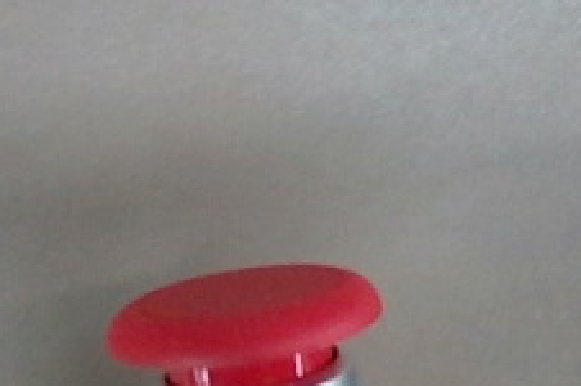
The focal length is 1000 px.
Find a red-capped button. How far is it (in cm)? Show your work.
Pixel: (240, 335)
Edge pixels: (113, 357), (379, 312)
Size in the image = √((379 - 113)² + (357 - 312)²) = 270 px
Physical size ≈ 3.7 cm
Distance = focal length · physical size / size in the image = 1000 · 3.7 / 270 = 13.7 cm
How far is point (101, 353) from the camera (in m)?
0.232
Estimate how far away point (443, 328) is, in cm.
23.7
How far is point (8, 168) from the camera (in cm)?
22.5
